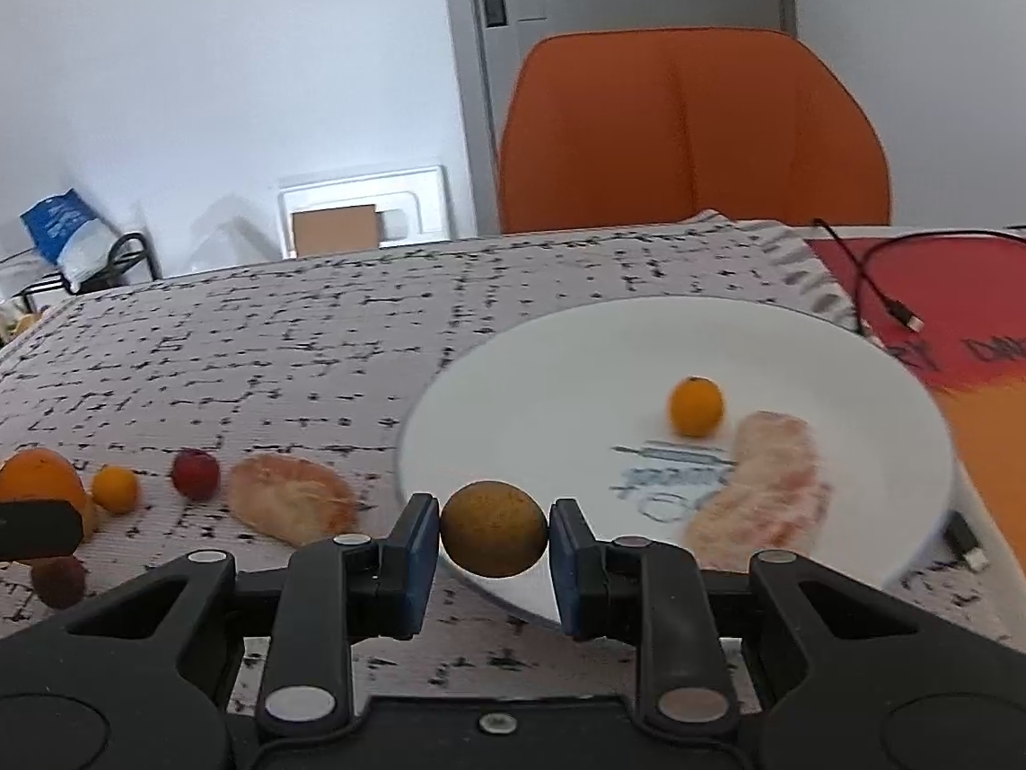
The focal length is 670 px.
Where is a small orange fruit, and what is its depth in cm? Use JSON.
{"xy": [696, 403], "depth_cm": 27.5}
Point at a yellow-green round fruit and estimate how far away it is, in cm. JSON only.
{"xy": [491, 526], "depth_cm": 12.4}
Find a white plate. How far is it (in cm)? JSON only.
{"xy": [556, 408], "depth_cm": 30.0}
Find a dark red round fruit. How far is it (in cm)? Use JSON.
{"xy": [57, 579], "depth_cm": 21.9}
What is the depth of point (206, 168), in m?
1.778
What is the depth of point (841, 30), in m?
1.252
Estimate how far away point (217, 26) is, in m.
1.581
